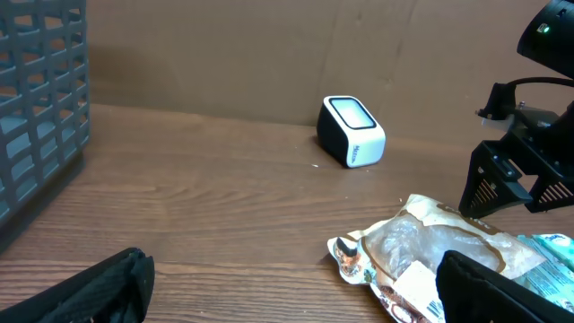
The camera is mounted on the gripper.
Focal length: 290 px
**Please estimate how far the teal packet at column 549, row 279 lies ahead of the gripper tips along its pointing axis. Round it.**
Something like 0.16 meters.

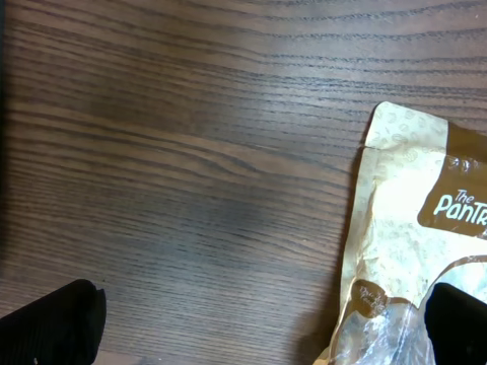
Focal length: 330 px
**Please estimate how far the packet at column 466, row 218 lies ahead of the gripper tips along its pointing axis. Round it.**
Something like 0.10 meters.

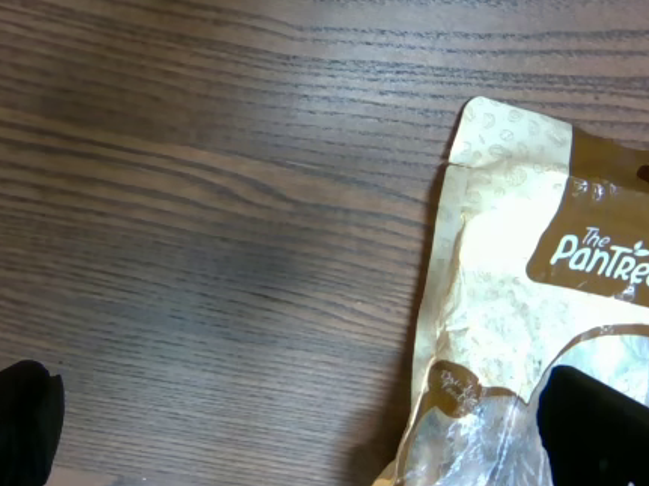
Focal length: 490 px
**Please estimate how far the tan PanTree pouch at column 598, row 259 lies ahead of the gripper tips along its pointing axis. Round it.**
Something like 0.10 meters.

